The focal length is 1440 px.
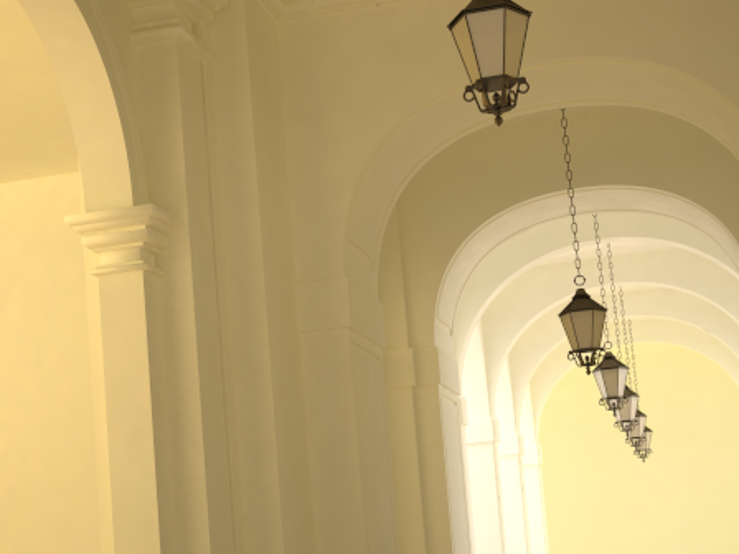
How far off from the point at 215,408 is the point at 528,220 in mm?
7603

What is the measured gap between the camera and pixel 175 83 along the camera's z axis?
36.4ft

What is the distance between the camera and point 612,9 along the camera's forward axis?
1229cm

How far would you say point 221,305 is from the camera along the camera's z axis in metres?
11.3

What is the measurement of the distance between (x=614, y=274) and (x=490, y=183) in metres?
9.14

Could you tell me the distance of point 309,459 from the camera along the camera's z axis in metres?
12.2

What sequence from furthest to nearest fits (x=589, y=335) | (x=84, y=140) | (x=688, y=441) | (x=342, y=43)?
(x=688, y=441), (x=589, y=335), (x=342, y=43), (x=84, y=140)

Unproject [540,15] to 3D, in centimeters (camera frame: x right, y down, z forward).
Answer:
(142, -217, 1241)

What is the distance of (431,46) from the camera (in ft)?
41.2

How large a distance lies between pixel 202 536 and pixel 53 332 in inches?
312

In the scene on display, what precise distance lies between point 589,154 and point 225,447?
725cm

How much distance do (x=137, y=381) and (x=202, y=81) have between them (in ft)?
8.76

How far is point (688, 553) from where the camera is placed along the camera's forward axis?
36.9 metres

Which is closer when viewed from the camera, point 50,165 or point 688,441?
point 50,165

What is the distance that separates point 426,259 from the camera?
1691 cm

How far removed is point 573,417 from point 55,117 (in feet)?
80.5

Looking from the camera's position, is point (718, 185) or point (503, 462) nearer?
point (718, 185)

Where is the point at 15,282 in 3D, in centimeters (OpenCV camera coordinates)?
(-443, 8, 1799)

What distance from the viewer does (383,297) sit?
55.2 ft

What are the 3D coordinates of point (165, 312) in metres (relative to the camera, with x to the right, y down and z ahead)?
(-1.53, 0.27, 10.78)

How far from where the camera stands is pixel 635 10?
1223cm

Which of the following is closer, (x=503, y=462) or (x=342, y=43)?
(x=342, y=43)

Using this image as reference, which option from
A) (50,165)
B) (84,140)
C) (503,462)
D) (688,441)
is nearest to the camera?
(84,140)
